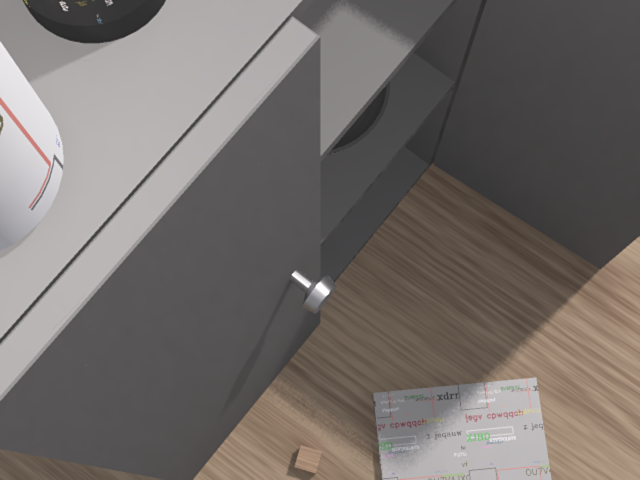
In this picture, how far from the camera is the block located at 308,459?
0.940 meters.

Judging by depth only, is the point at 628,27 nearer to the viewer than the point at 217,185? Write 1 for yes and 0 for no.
0

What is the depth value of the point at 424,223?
1.021 meters.

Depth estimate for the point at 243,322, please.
0.645 meters.

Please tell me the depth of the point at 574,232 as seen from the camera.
0.963 meters.

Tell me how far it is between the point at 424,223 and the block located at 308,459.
0.264 meters.

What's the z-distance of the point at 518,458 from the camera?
0.944 meters.

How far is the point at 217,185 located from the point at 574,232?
0.628 meters.

